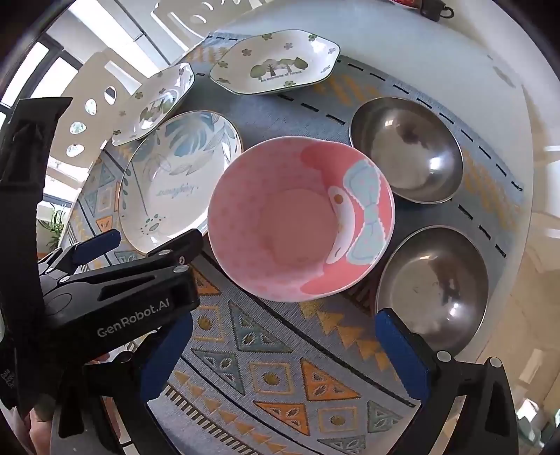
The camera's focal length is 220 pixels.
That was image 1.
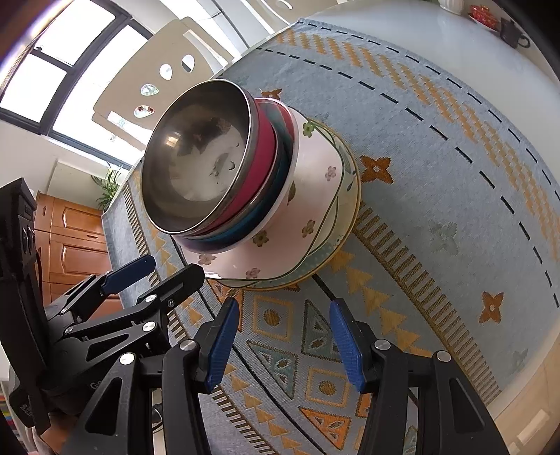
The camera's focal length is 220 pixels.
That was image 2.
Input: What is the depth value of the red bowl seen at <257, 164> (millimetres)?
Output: 116 millimetres
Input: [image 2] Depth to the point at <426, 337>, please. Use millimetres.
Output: 158 millimetres
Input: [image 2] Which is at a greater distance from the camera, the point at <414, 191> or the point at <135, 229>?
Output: the point at <135, 229>
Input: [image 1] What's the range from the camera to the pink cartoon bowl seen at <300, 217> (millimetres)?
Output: 200 millimetres
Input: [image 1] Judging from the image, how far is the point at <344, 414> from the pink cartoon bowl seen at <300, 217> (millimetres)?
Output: 219 millimetres
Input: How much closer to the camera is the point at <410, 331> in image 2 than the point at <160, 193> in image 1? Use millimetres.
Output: 77 millimetres
